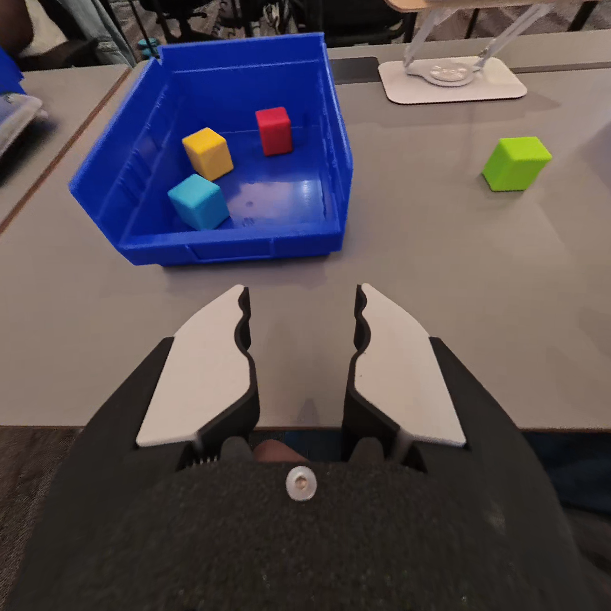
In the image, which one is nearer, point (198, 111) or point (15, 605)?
point (15, 605)

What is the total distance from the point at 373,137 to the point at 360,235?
0.654 ft

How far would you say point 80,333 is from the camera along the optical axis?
24.6 centimetres

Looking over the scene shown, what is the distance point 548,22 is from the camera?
2.40 m

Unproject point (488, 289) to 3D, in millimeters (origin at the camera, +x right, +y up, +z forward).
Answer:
(175, 15, 246)

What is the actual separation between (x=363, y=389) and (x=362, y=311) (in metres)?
0.04

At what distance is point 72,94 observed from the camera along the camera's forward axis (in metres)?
0.53

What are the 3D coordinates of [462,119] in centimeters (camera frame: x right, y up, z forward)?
(24.2, 28.6, 39.5)

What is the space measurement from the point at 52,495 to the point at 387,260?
0.891ft

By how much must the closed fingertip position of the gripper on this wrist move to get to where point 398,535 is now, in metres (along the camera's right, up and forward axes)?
(0.017, -0.048, -0.101)

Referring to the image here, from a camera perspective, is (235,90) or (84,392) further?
(235,90)

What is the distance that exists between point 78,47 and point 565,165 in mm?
1206

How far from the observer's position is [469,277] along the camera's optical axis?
0.834ft

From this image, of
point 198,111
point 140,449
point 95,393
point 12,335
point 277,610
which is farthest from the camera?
point 198,111

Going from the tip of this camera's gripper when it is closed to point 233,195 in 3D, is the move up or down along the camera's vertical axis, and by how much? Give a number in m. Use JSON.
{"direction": "up", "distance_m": 0.133}

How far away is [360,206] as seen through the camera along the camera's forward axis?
31.2 cm

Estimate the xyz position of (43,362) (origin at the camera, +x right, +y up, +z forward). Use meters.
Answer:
(-0.238, -0.052, 0.233)

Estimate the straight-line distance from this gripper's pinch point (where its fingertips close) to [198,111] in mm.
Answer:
399

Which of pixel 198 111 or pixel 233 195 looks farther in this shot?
pixel 198 111

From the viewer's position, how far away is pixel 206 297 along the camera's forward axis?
25.9 centimetres

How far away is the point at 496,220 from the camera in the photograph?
289 millimetres

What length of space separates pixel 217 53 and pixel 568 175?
18.58 inches

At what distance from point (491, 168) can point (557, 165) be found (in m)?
0.10

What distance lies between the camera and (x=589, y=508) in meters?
0.25

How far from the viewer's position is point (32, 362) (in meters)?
0.23

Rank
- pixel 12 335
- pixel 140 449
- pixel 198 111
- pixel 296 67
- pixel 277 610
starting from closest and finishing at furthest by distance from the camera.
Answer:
pixel 277 610 → pixel 140 449 → pixel 12 335 → pixel 296 67 → pixel 198 111

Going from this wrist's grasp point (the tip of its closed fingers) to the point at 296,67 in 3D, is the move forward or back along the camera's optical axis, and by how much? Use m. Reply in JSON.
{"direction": "forward", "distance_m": 0.202}
